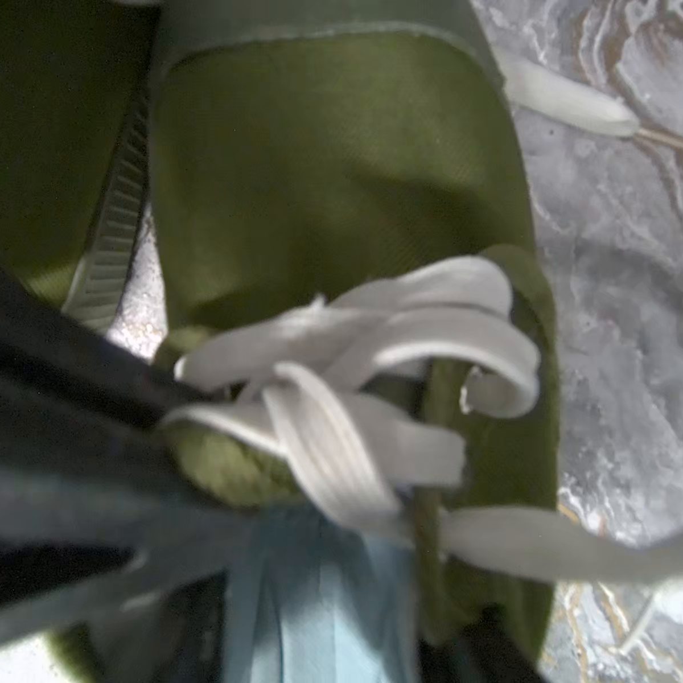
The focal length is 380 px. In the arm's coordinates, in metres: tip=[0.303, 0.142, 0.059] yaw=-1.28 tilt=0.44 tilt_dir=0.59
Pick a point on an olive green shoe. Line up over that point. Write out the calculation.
Olive green shoe: at (13, 140)
Where the gripper would land: (346, 472)
Gap right in the picture: about -0.082 m
Gap up in the picture: about 0.096 m
Picture right, in the arm's axes = (cos(yaw), sin(yaw)) = (cos(-1.28), sin(-1.28)) = (0.287, -0.958)
Picture up, in the arm's axes = (-sin(yaw), cos(yaw)) = (0.958, 0.287)
Move = gap right * picture right + gap up * picture up = -0.082 * (0.287, -0.958) + 0.096 * (0.958, 0.287) = (0.068, 0.106) m
Goal = tip + move = (0.303, 0.142) + (0.068, 0.106) = (0.371, 0.248) m
Distance to move = sqrt(0.068^2 + 0.106^2) = 0.126 m
Lined up already (within 0.02 m)? 0.126 >= 0.02, so no
